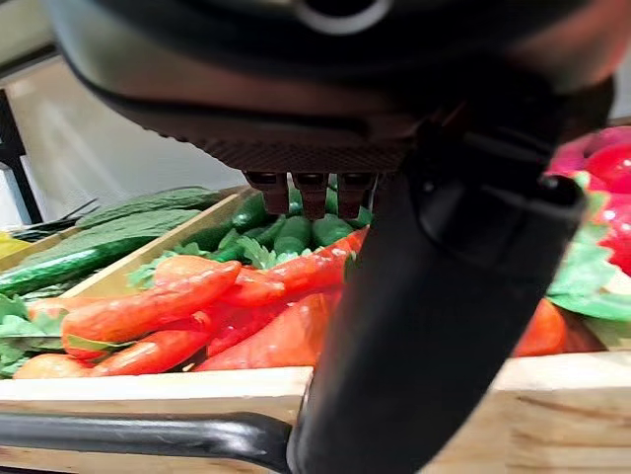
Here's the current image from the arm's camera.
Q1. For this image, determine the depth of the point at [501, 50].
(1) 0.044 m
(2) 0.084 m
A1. (1) 0.044 m

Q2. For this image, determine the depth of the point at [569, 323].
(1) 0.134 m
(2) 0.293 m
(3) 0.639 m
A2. (1) 0.134 m

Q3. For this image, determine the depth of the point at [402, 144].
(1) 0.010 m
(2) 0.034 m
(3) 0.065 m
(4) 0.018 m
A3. (3) 0.065 m

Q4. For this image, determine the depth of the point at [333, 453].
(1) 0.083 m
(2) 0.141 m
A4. (1) 0.083 m

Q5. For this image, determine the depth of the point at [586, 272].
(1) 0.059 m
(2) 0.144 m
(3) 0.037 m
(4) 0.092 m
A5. (2) 0.144 m

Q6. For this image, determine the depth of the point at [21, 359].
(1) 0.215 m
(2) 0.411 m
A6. (1) 0.215 m

